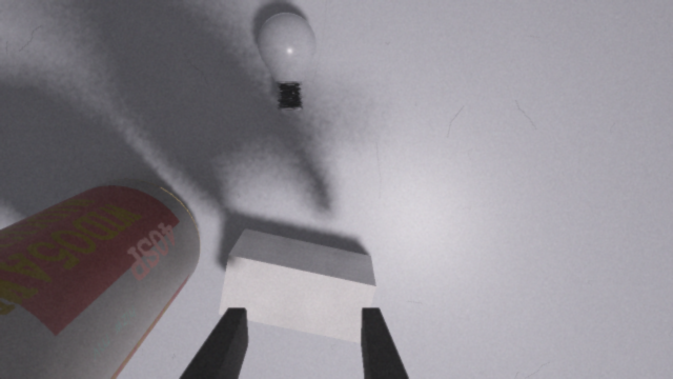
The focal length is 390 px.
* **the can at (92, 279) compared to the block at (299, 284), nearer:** The can.
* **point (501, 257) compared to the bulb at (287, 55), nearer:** The bulb at (287, 55).
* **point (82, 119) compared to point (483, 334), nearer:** Point (82, 119).
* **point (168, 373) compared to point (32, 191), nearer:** Point (32, 191).
